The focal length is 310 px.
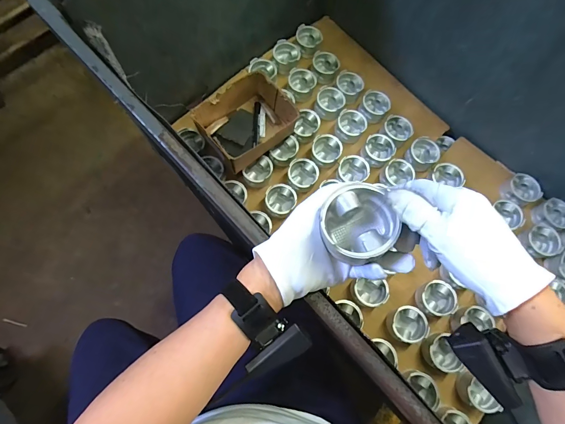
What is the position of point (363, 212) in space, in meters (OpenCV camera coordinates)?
(0.091, 0.000, 0.352)

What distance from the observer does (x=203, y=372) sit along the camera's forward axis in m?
0.280

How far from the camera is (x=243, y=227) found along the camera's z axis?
0.377 metres

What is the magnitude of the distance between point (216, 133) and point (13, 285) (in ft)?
2.768

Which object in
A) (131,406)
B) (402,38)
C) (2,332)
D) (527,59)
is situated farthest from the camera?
(2,332)

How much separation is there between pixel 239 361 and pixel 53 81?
4.493 ft

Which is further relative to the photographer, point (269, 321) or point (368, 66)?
point (368, 66)

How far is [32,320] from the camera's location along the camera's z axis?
0.962 meters

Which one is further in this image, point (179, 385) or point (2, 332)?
point (2, 332)

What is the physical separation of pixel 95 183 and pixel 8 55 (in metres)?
0.636

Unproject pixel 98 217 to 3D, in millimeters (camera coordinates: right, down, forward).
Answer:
(-631, 19, 1072)

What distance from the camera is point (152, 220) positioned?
1.076m

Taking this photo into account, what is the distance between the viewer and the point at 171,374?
27.0 cm

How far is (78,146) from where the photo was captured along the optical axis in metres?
1.139

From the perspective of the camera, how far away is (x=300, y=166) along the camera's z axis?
0.822 metres

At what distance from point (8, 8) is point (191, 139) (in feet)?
3.323

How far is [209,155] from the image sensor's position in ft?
2.660

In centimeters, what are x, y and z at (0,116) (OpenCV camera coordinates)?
(-106.5, -36.2, 117.8)

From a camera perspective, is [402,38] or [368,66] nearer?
[402,38]

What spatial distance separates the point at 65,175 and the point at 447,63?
4.119 ft

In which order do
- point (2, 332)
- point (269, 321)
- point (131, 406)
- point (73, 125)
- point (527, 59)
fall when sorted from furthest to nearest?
point (73, 125) → point (2, 332) → point (527, 59) → point (269, 321) → point (131, 406)

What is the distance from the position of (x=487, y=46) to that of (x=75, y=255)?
4.261ft

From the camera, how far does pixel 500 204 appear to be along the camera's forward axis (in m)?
0.788
